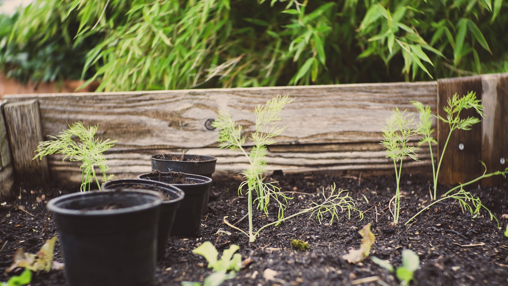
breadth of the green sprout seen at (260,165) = 0.206 metres
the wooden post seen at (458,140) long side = 0.182 metres
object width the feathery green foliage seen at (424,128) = 0.155 metres
